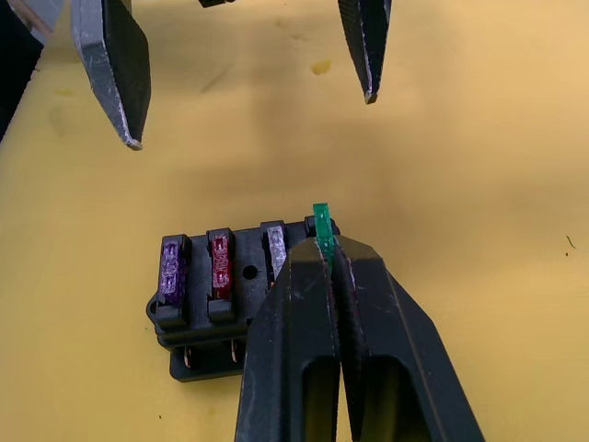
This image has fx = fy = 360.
What's the distance from my viewpoint to the green fuse at pixel (322,221) in millimetres? Use a full sentence. The estimated depth of the green fuse at pixel (322,221) from the camera is 105 millimeters.
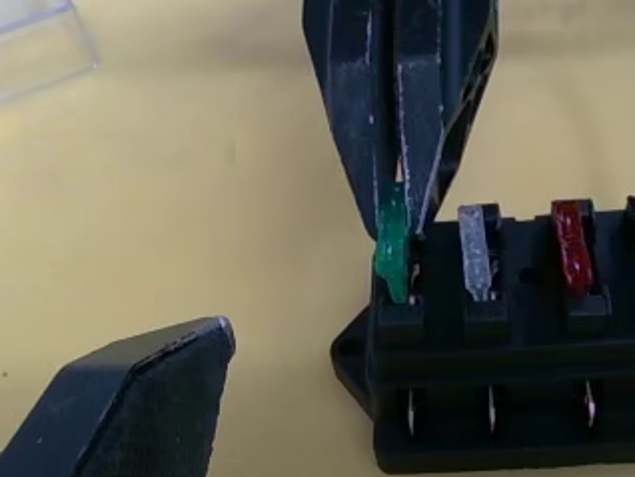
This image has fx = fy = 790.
What's the distance from my viewpoint to the surface at (10,280) in millimetres? Use a full sentence. The estimated depth of the surface at (10,280) from the camera is 197 millimeters.
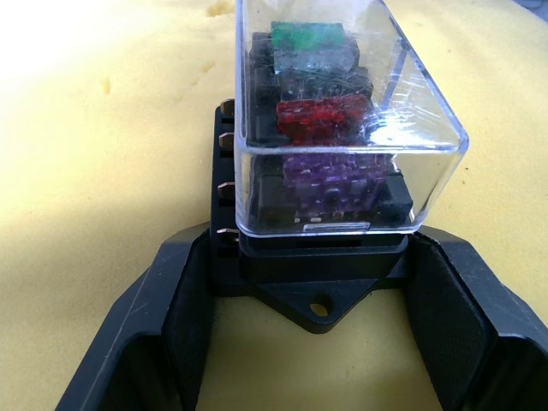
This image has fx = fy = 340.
What's the distance from my viewpoint to the surface at (145,42) in millimetres? Use a full sentence. The estimated depth of the surface at (145,42) from the camera is 183 millimeters.
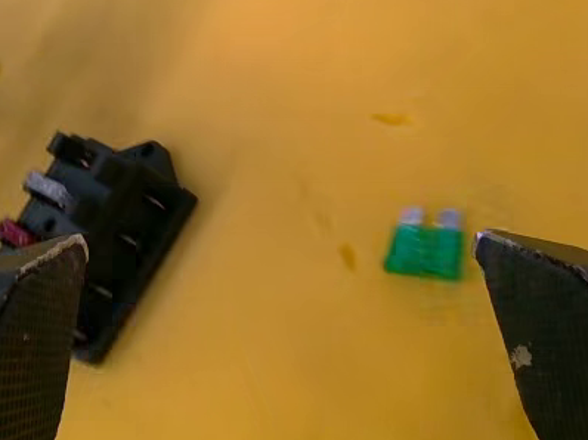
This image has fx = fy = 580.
What's the distance from my viewpoint to the loose green fuse at pixel (417,247) in millimetres? Use a full sentence. The estimated depth of the loose green fuse at pixel (417,247) from the camera is 150 millimeters.
